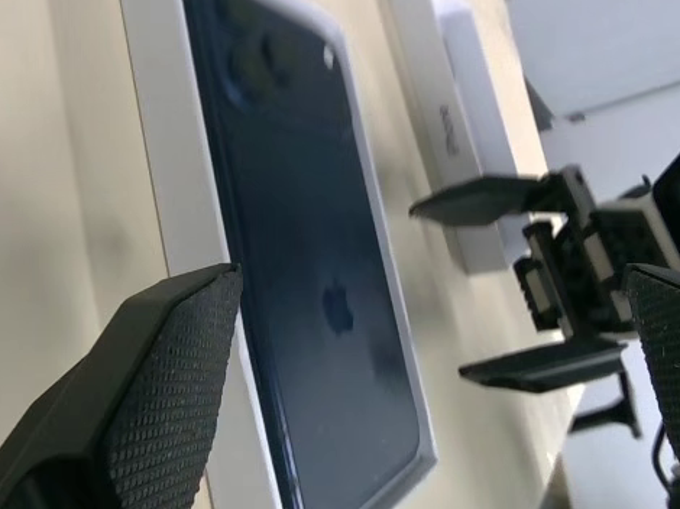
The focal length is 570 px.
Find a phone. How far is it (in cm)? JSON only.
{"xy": [339, 408], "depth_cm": 17.0}
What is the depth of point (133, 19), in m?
0.16
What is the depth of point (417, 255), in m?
0.31
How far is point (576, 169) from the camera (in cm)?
26.3
